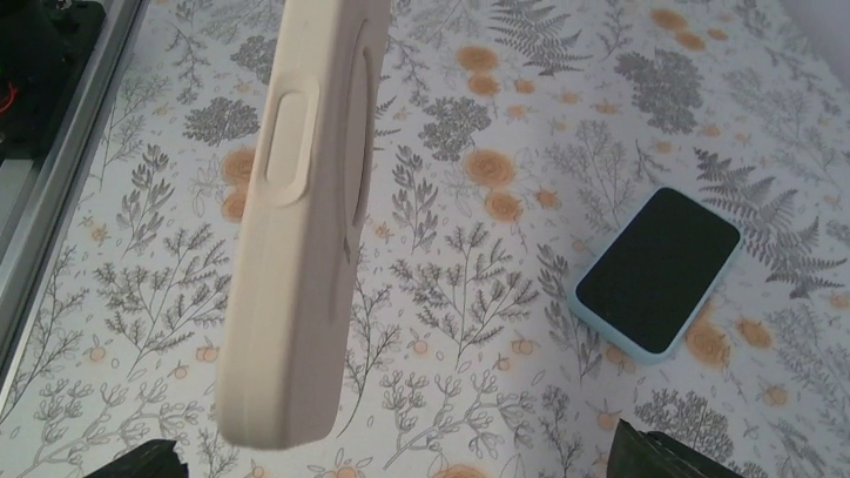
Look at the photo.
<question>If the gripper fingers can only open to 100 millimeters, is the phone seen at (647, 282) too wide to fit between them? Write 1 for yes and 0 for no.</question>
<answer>0</answer>
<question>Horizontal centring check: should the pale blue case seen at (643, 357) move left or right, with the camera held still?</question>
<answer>left</answer>
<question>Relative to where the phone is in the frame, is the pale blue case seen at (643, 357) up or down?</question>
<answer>down</answer>
